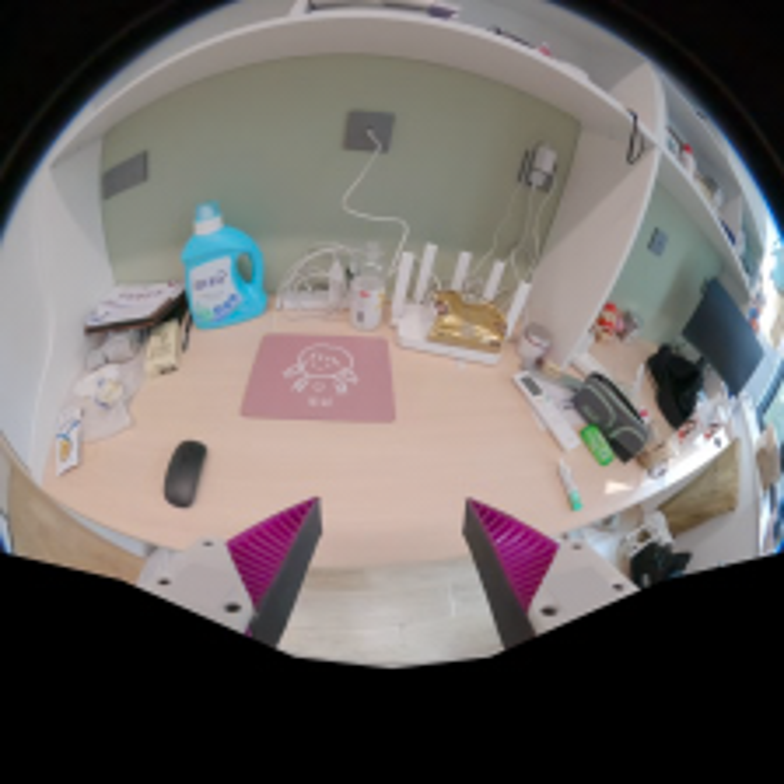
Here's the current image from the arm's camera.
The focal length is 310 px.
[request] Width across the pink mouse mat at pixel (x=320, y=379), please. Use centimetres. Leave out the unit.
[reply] 25.9
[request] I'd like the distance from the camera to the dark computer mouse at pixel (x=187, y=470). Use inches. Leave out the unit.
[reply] 14.0
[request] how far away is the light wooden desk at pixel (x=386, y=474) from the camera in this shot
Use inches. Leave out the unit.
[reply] 17.2
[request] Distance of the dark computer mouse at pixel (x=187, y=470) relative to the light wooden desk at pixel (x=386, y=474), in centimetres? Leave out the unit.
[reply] 29.7
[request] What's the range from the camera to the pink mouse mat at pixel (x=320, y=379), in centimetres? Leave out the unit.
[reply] 53.4
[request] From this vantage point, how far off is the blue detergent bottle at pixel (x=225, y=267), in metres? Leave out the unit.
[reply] 0.499
